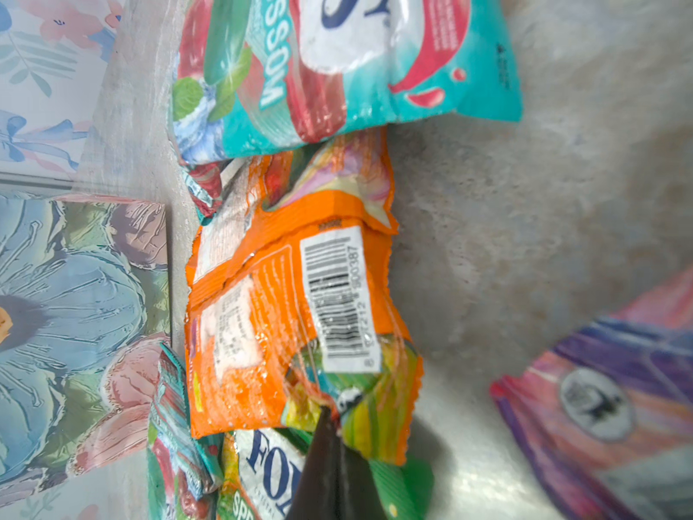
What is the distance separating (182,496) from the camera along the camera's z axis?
17.0 centimetres

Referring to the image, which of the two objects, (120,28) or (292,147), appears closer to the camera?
(292,147)

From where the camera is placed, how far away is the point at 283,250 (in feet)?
0.307

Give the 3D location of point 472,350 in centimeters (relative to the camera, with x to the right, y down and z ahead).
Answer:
(4.2, 2.8, 9.8)

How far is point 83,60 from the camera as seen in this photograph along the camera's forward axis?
38.9 cm

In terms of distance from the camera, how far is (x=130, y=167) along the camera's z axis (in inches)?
12.59

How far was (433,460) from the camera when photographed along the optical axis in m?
0.108

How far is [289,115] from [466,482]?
12.8 cm

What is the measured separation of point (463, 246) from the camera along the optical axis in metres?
0.098

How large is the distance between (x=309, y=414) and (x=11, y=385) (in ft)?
0.747

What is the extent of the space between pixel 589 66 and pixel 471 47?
31 millimetres

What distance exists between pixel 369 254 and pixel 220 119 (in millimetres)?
76

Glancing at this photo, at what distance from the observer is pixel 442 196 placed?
0.102m

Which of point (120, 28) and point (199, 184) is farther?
point (120, 28)

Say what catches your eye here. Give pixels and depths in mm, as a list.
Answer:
- orange packet (268, 316): 96 mm

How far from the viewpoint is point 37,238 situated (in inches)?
7.37

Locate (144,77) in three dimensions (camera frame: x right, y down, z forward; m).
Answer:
(-0.196, -0.166, 0.278)

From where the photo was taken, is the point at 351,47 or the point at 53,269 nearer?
the point at 351,47
